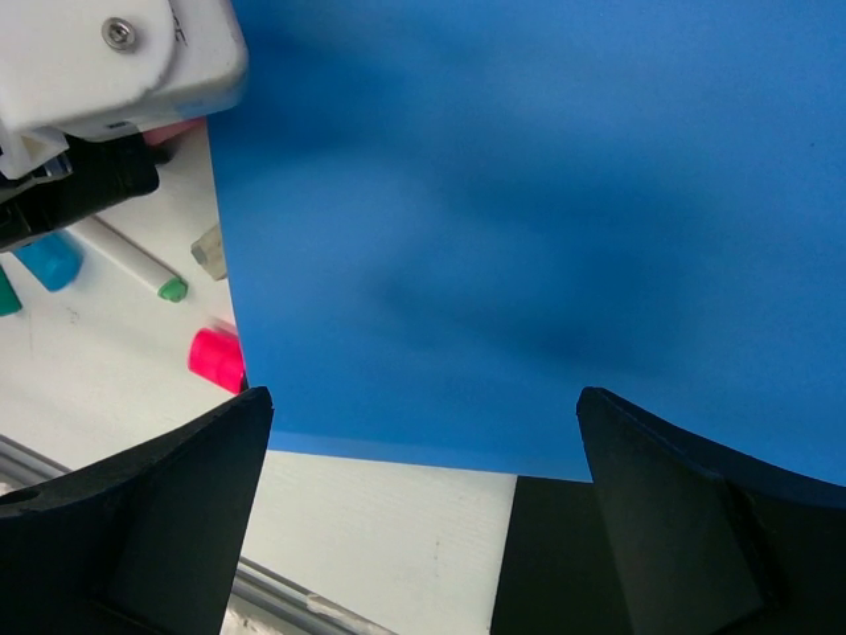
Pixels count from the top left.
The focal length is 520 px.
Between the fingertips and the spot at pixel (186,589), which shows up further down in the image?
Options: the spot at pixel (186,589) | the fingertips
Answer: the spot at pixel (186,589)
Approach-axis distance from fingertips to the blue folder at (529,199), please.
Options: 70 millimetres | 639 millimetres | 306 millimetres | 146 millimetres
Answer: 70 millimetres
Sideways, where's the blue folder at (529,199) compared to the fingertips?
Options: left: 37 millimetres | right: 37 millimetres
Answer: right: 37 millimetres
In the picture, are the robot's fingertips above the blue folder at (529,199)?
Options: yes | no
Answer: no
